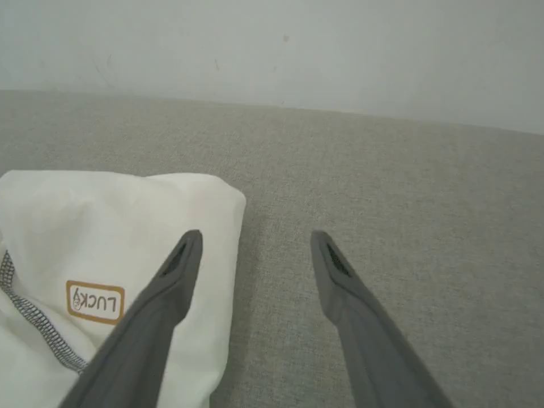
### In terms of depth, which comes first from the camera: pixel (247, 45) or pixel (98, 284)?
Pixel (98, 284)

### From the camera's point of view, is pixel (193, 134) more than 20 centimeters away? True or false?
True

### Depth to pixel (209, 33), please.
About 45.7 centimeters

